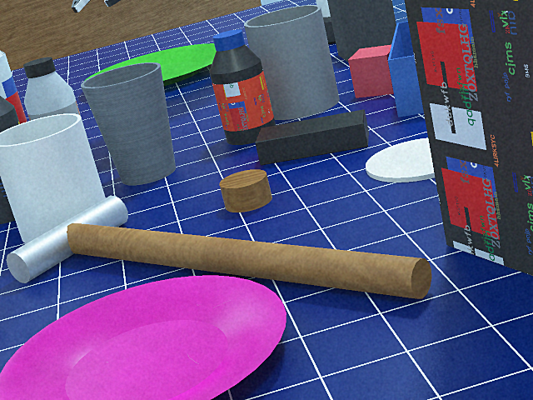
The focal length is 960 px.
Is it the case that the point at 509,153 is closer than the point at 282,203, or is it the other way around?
the point at 509,153

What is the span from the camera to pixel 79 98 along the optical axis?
134.5 centimetres

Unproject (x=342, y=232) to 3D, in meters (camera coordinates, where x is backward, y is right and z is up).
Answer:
(-0.707, 0.056, -0.024)

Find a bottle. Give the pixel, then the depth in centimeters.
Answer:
[240,89], 94.5 centimeters

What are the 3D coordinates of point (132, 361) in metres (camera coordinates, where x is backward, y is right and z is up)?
(-0.586, -0.081, -0.098)

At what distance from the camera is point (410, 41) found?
106.5 centimetres

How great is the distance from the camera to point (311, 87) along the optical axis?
3.284 ft

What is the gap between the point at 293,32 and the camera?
979 millimetres

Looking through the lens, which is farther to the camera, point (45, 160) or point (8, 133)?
point (8, 133)

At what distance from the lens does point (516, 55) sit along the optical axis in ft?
1.715

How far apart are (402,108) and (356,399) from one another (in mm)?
479

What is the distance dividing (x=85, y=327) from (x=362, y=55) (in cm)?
50.9

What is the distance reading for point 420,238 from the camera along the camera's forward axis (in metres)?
0.667

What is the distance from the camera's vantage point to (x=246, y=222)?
76.7 centimetres

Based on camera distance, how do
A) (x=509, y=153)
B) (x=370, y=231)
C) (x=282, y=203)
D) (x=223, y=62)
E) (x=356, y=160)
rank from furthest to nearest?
(x=223, y=62)
(x=356, y=160)
(x=282, y=203)
(x=370, y=231)
(x=509, y=153)

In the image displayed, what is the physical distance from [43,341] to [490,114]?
1.024 feet

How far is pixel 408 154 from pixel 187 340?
0.307 meters

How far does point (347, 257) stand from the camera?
606mm
